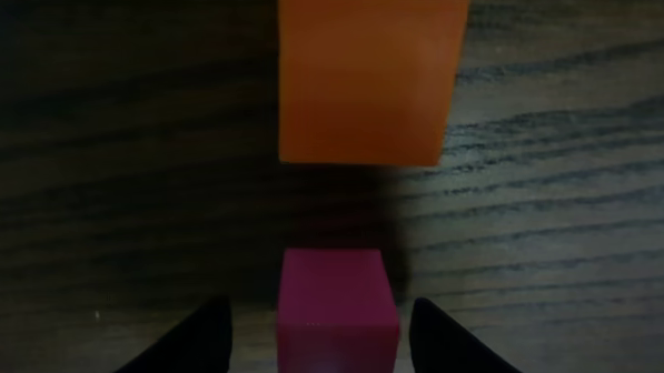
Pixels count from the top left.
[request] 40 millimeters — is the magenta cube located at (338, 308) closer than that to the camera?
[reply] nope
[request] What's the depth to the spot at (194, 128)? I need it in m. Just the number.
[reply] 0.081
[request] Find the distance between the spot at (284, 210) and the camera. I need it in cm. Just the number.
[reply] 9.2
